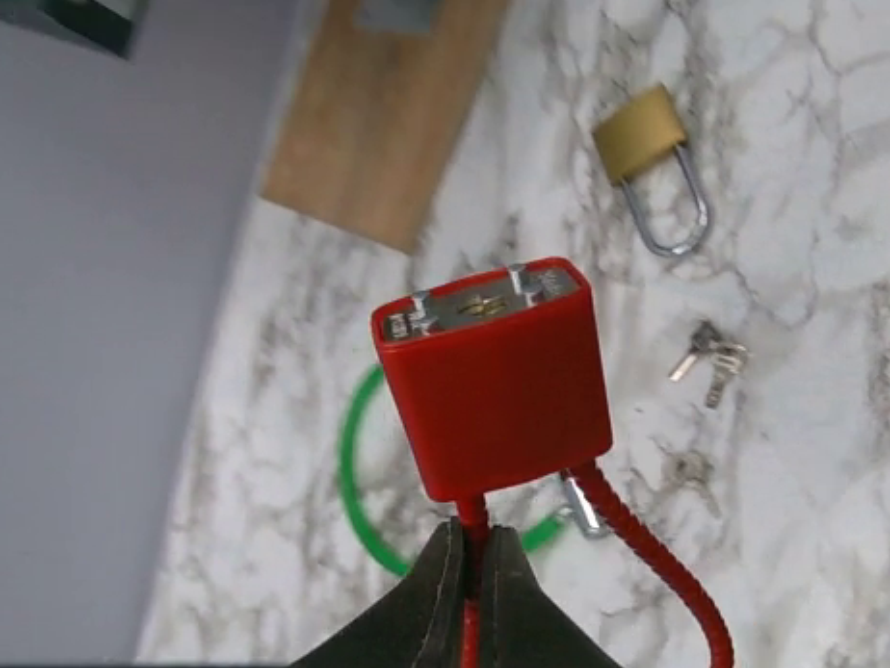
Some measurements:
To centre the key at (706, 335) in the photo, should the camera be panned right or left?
right
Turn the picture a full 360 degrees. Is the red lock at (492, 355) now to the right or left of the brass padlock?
left
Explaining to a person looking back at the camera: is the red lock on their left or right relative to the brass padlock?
right
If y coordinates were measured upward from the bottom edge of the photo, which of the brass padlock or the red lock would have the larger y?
the brass padlock
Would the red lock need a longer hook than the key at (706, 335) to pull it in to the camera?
no
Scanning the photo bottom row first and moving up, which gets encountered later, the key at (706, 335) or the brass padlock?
the brass padlock
